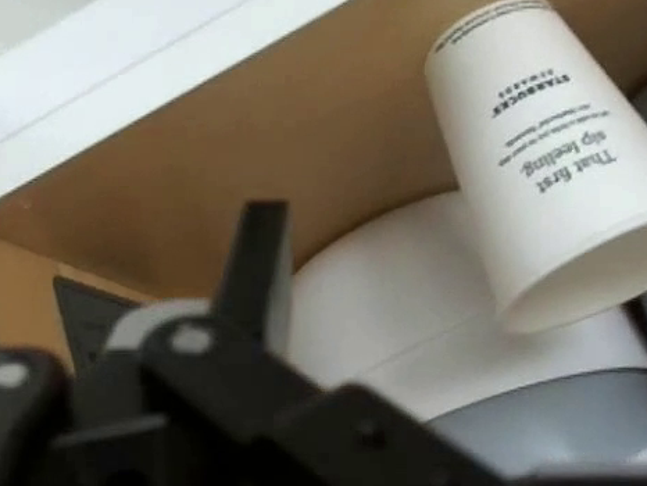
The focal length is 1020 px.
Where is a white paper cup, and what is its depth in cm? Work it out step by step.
Location: (572, 171)
Edges: (460, 191), (644, 119)
Apparent span = sqrt((644 - 460)**2 + (191 - 119)**2) = 198 px
True span ~ 6.5 cm
Distance from the camera = focal length * true span / apparent span = 1020 * 6.5 / 198 = 33.5 cm
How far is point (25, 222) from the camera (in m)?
0.356
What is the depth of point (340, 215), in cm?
45.2
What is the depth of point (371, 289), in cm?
43.3
